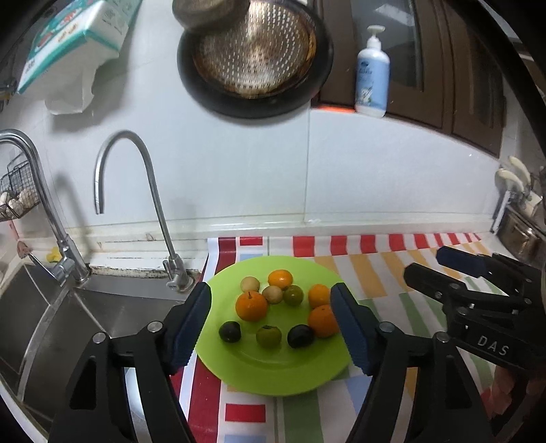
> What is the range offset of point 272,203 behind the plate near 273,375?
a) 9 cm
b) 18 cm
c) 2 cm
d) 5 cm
b
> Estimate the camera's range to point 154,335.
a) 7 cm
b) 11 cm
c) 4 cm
a
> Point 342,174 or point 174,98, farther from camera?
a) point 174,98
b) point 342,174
b
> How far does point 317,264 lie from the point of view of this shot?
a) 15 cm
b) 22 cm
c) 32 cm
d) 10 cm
c
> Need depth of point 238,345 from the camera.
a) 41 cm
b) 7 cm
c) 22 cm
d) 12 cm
c
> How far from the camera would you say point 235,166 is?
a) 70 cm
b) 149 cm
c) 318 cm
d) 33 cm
d
